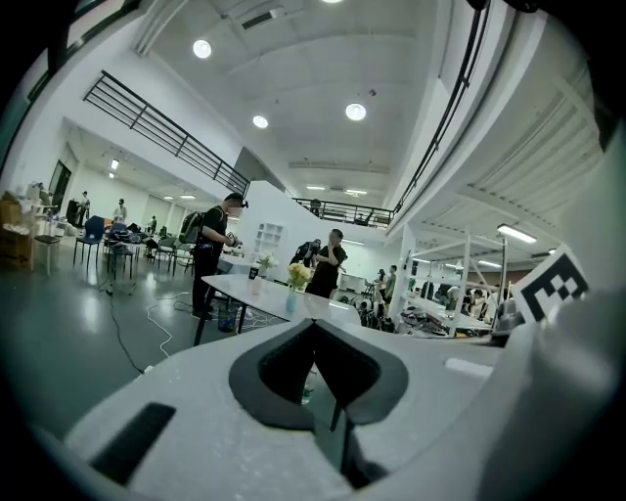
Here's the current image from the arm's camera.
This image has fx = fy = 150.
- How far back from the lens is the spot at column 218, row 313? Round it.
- about 148 centimetres
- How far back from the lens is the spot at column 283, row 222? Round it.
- about 478 centimetres
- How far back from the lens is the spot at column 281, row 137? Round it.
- about 505 centimetres
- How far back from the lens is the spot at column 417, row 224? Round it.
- about 317 centimetres
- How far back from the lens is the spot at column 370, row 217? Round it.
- about 572 centimetres
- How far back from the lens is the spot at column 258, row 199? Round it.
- about 507 centimetres
